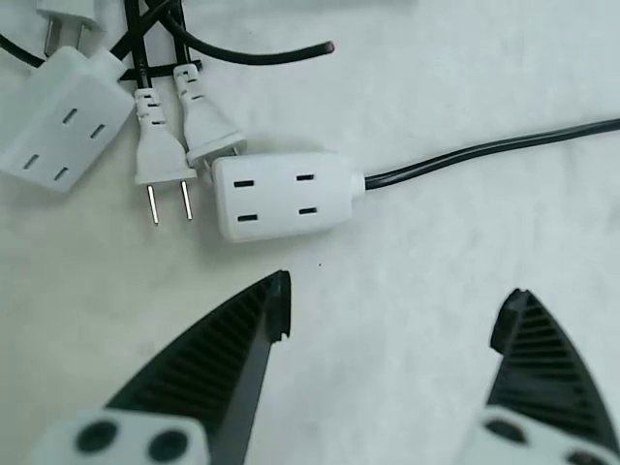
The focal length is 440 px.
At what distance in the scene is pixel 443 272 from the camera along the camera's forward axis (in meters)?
0.183

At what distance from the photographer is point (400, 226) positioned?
0.183m

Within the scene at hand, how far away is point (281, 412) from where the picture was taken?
18.4cm

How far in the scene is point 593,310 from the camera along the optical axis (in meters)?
0.184

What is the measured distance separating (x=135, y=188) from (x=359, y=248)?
9.7 centimetres

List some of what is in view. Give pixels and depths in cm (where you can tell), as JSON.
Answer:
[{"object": "loose two-prong plug", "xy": [160, 160], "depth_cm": 18.0}, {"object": "black cord", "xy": [484, 149]}]

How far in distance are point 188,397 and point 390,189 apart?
0.124m

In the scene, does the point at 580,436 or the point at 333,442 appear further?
the point at 333,442

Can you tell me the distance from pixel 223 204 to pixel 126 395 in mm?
81

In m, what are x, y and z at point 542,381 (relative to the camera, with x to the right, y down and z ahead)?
(0.045, 0.030, 0.089)

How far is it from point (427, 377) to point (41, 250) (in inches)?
6.71

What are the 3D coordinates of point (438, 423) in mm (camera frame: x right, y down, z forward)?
(50, 80, 184)

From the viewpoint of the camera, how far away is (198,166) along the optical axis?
0.594 ft

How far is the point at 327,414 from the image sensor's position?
0.184 metres

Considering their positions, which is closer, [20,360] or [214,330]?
[214,330]

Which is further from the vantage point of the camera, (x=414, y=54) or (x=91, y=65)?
(x=414, y=54)

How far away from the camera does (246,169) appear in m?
0.151

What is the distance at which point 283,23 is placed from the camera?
18.2 centimetres
